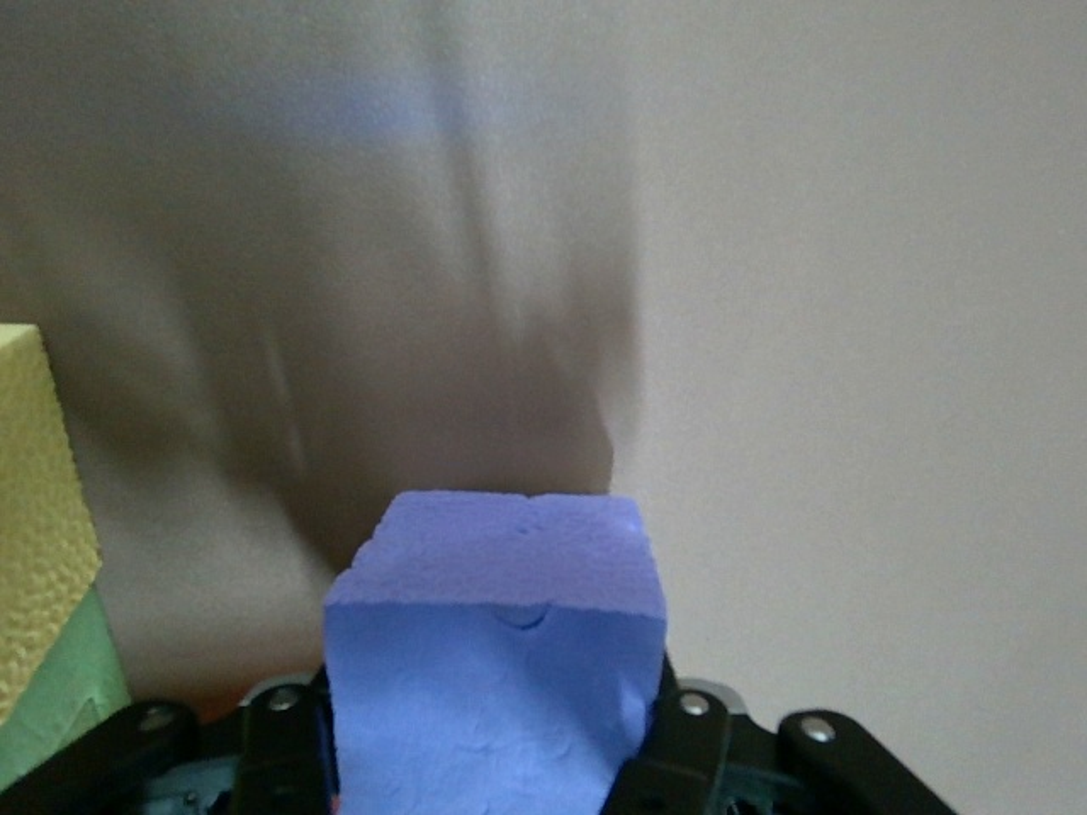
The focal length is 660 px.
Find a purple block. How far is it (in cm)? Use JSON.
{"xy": [493, 669], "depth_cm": 11.3}
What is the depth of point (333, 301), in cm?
13.9
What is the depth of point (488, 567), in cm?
12.2
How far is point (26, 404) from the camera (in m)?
0.12
